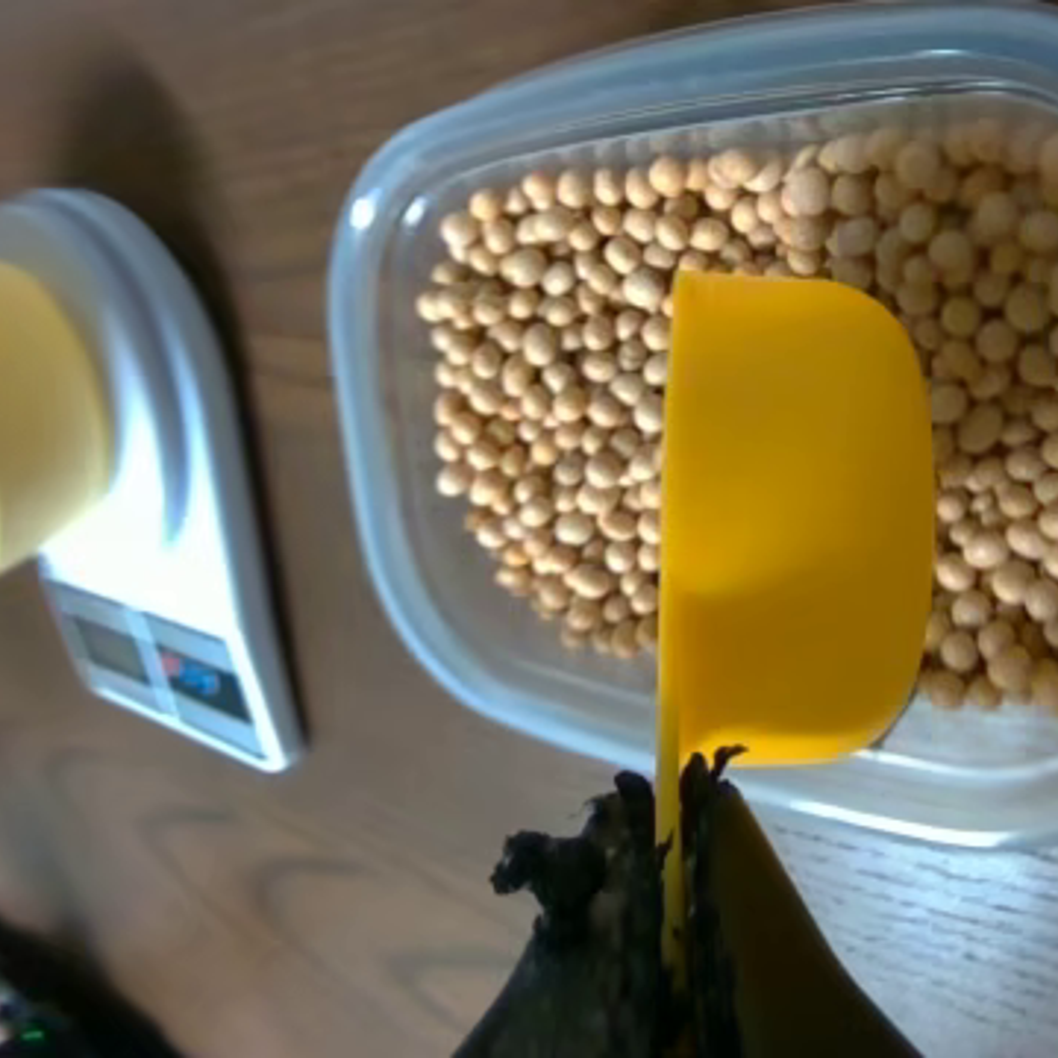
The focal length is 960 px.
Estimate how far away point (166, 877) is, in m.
0.50
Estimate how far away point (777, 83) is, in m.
0.14
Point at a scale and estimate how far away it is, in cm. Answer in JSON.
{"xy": [157, 589], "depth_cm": 37.0}
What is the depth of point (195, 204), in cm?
32.8
